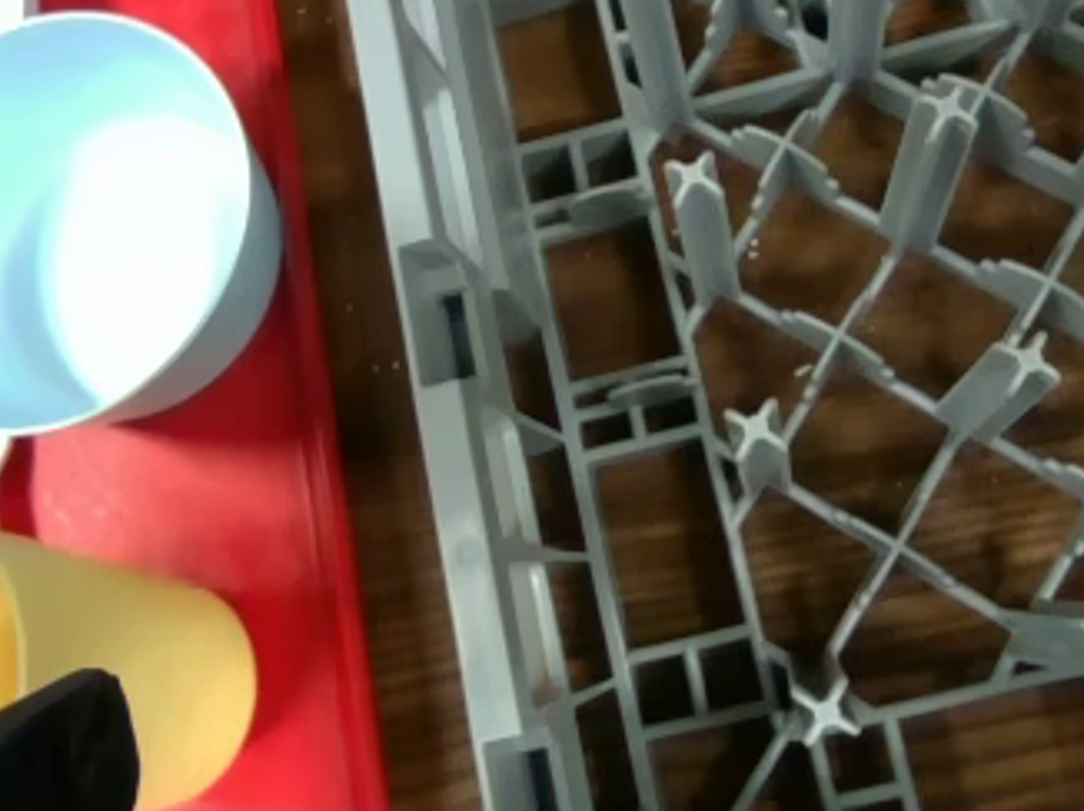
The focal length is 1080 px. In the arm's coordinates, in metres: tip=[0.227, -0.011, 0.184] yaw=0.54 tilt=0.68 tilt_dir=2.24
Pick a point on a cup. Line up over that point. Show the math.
Cup: pixel (24, 613)
Where the gripper would land: (727, 644)
Error right in the image ~ -0.130 m
Error up in the image ~ 0.008 m
Image right, in the arm's axes = (cos(yaw), sin(yaw)) = (cos(0.54), sin(0.54)) = (0.858, 0.514)
Image up, in the arm's axes = (-sin(yaw), cos(yaw)) = (-0.514, 0.858)
Move = error right * image right + error up * image up = -0.130 * (0.858, 0.514) + 0.008 * (-0.514, 0.858) = (-0.116, -0.060) m
New position = tip + move = (0.227, -0.011) + (-0.116, -0.060) = (0.111, -0.071) m
Length of the move = sqrt((-0.116)**2 + (-0.060)**2) = 0.131 m
Lined up already (within 0.02 m)? 0.131 >= 0.02, so no
